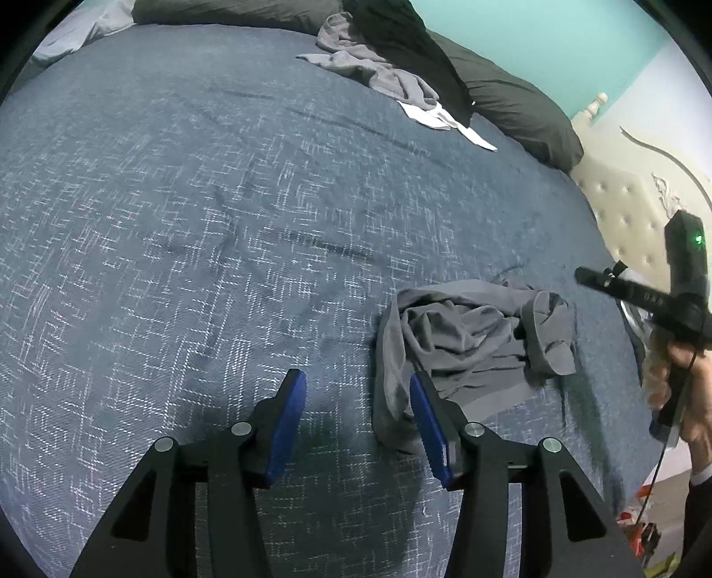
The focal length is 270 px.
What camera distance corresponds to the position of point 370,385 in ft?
0.518

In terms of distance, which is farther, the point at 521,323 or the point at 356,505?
the point at 521,323

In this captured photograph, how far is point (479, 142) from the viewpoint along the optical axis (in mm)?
516

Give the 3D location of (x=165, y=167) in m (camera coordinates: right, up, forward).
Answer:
(-0.145, 0.102, 0.151)

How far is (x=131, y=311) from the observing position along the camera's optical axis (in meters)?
0.113

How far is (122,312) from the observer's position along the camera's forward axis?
0.359 ft

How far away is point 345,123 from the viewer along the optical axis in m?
0.281

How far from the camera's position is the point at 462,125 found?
1.727ft

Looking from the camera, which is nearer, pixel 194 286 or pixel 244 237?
pixel 194 286

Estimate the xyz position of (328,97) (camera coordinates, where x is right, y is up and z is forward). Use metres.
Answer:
(-0.042, 0.289, 0.305)

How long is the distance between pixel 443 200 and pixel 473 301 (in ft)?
0.503

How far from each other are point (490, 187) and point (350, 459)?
441mm

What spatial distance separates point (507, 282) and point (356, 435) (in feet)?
0.713

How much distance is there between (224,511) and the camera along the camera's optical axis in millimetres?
43

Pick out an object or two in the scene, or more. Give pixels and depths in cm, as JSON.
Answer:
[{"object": "crumpled grey jersey garment", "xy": [467, 338], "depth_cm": 17.2}, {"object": "slate-blue woven cover", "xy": [223, 200], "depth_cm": 16.5}]

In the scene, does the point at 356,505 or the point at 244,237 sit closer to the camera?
the point at 356,505

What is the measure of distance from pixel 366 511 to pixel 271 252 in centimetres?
16.5

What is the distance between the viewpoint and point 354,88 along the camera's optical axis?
0.363m
